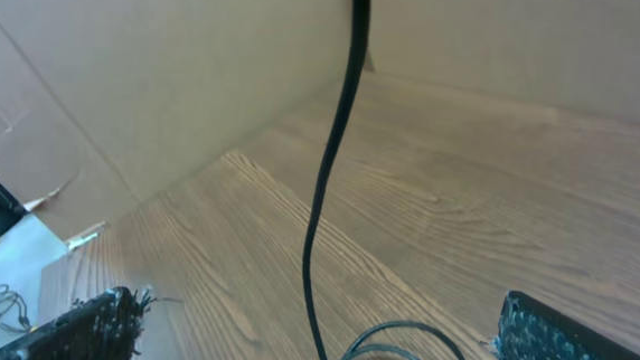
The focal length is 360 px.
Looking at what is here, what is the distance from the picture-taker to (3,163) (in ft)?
1.97

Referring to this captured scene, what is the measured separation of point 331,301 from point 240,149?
472 mm

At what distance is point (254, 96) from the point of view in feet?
2.64

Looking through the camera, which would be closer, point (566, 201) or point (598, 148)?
point (566, 201)

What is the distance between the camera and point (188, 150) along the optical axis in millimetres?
766

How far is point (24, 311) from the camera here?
2131 mm

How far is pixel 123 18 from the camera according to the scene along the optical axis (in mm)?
616

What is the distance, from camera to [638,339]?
0.947 ft

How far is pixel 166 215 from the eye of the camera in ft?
2.25

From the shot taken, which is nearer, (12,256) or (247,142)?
(247,142)

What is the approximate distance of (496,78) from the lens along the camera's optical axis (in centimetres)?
60.8

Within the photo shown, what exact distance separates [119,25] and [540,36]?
67.2cm

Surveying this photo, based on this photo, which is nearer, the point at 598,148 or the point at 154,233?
the point at 598,148

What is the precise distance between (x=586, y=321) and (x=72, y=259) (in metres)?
0.78

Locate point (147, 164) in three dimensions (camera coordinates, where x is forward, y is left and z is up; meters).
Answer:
(0.728, 0.345, 0.030)

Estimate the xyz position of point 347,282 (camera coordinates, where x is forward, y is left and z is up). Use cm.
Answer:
(42.9, -3.3, -12.1)

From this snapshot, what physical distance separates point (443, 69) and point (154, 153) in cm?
59.2

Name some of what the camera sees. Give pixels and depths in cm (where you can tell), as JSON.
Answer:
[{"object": "wooden worktop", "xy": [507, 221], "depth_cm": 41.7}, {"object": "black cord", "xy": [328, 163]}]
